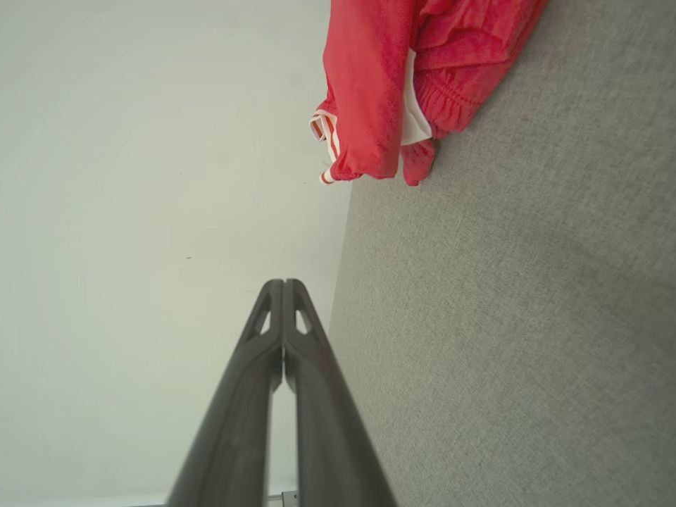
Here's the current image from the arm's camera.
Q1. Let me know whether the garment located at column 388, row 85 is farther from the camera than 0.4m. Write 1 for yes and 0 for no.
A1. 0

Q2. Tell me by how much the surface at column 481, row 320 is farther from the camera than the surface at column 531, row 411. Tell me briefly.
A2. 0.027m behind.

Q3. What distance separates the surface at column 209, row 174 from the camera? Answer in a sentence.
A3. Its depth is about 0.528m.

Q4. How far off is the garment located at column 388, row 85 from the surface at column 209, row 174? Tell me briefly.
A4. 0.429m or so.

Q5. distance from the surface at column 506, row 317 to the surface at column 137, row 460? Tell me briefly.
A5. About 0.952m, straight-line.

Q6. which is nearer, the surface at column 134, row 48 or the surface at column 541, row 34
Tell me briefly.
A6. The surface at column 541, row 34, I think.

